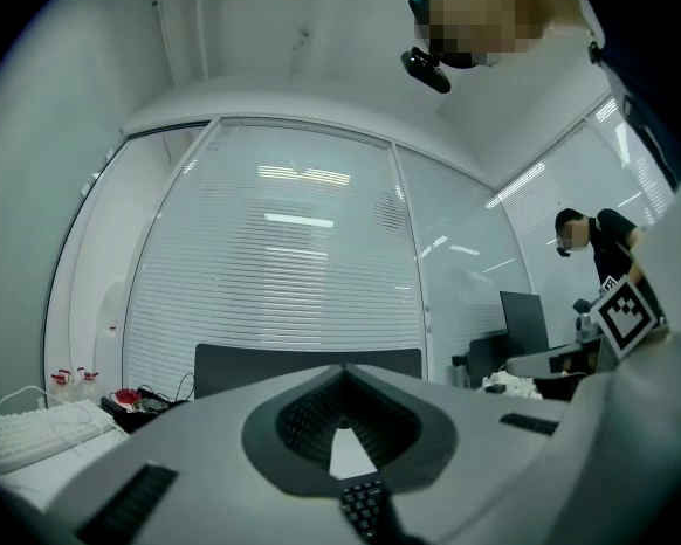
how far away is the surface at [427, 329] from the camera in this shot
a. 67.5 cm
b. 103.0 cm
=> a
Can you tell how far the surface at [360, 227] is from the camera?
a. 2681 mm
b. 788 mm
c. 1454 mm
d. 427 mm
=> b
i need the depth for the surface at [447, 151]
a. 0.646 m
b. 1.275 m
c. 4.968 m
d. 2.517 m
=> b
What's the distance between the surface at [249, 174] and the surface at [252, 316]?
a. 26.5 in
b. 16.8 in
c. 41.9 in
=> a
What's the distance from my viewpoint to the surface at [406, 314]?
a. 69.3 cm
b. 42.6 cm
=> a
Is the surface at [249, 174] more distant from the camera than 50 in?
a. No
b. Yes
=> a
